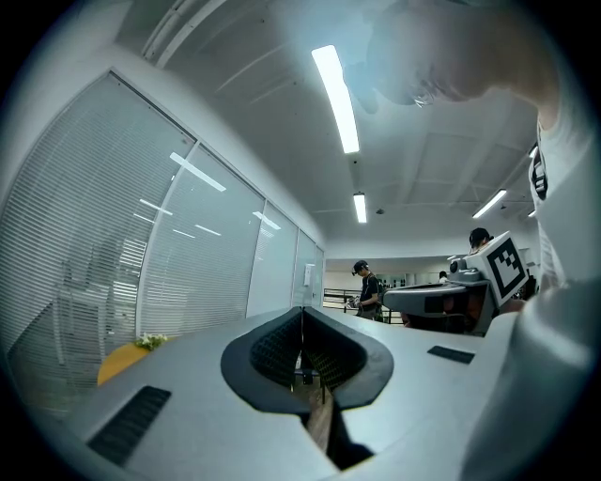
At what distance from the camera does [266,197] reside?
205.9cm

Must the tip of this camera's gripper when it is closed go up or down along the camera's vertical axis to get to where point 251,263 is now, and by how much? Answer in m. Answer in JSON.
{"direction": "down", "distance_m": 0.255}

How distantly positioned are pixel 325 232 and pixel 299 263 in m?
2.357

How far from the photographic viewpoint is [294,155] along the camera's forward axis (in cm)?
279.7

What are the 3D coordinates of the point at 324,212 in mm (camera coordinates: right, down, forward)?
(823, -952, 4831)

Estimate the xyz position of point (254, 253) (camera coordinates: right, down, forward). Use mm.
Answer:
(-618, 178, 1849)

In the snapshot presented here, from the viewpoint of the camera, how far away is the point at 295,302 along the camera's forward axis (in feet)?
9.126

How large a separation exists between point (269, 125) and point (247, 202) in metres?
1.577

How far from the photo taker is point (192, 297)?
3.476ft

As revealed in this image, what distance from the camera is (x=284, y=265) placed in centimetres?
248.4

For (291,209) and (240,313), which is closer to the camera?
(240,313)

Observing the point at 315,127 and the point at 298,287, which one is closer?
the point at 315,127

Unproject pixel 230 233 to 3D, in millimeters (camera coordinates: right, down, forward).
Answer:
(-794, -75, 1502)

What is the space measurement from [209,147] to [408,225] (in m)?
5.666

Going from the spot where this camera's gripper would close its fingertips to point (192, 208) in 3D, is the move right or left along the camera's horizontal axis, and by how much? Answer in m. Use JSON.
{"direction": "left", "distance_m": 1.008}

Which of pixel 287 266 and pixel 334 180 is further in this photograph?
pixel 334 180

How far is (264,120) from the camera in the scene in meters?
1.946

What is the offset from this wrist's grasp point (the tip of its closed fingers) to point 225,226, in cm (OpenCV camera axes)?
(-83.4, -19.9, 133.9)

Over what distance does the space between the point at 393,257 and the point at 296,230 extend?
3.526m

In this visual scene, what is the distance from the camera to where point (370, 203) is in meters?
4.219

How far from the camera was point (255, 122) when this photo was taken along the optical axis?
1.811 metres

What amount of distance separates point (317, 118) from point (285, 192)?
4.842 feet

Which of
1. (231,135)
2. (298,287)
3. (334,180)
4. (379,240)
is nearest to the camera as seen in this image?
(231,135)

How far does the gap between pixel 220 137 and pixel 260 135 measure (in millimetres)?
879

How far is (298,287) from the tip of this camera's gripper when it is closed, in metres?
2.990

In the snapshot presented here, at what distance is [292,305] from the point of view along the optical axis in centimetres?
266.6

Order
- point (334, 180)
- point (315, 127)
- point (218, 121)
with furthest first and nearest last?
point (334, 180), point (315, 127), point (218, 121)
